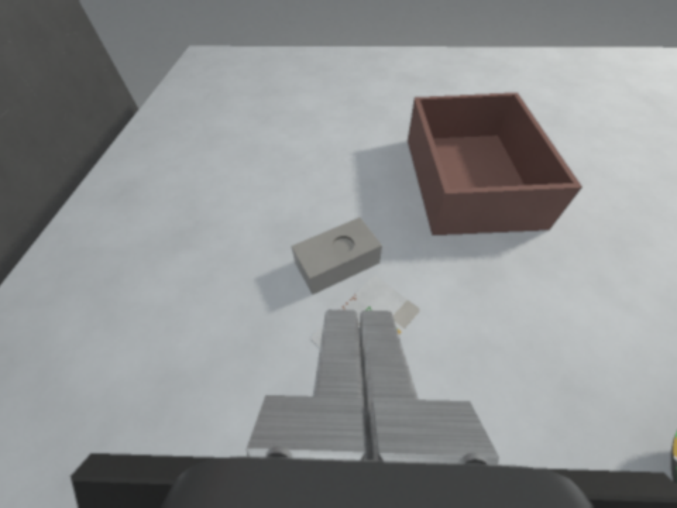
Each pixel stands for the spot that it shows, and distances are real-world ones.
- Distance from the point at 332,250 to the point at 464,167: 211 mm
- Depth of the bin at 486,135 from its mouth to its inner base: 55 mm
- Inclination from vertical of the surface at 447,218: 0°
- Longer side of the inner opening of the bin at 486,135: 152 mm
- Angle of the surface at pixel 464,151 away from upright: 90°
